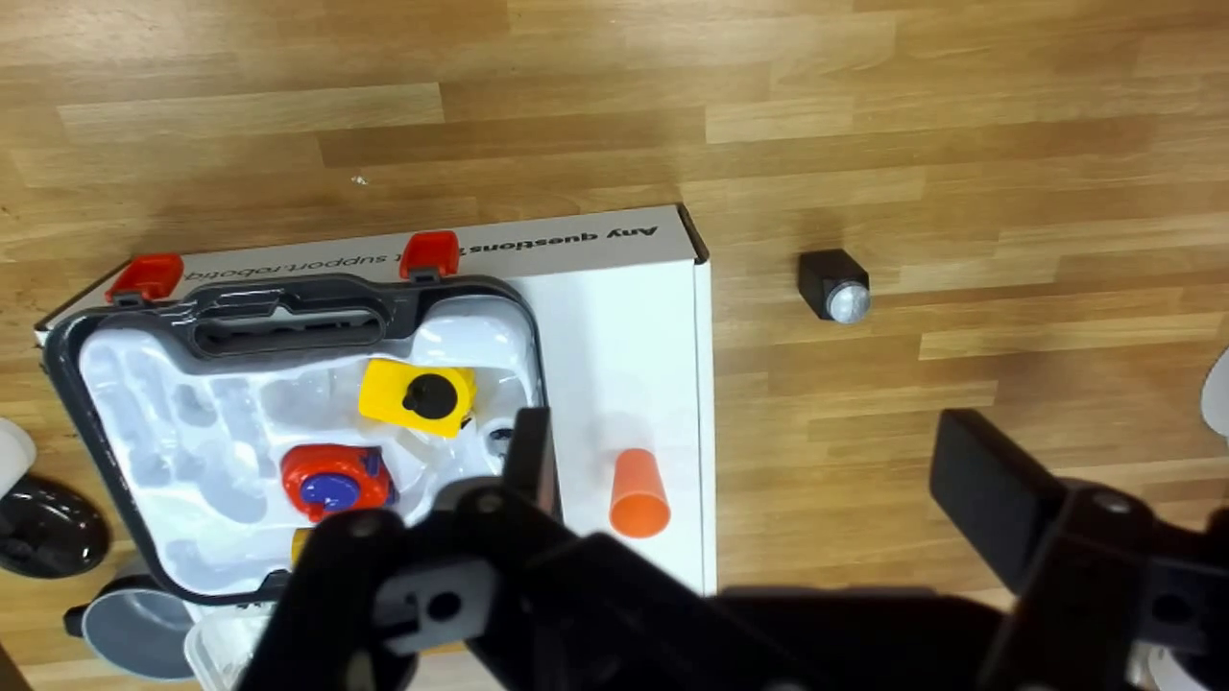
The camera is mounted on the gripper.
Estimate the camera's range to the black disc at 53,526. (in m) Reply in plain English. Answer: In camera coordinates, the black disc at 53,526 has a depth of 0.60m.
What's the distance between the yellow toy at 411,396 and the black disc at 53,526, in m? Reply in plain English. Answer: The actual distance between the yellow toy at 411,396 and the black disc at 53,526 is close to 0.42m.
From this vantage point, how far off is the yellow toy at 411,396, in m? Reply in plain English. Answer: From the viewpoint of this photo, the yellow toy at 411,396 is 0.40m away.
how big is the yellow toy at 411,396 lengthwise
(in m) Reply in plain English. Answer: At its longest, the yellow toy at 411,396 measures roughly 0.06m.
